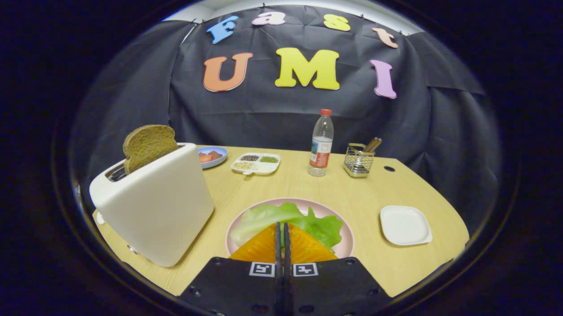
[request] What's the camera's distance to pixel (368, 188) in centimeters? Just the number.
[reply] 37.7
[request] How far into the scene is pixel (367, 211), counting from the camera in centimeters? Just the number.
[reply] 27.6
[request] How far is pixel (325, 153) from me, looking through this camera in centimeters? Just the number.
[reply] 42.5
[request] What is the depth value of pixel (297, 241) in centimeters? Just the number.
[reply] 10.0
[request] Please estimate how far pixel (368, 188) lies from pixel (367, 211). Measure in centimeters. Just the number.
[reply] 12.5
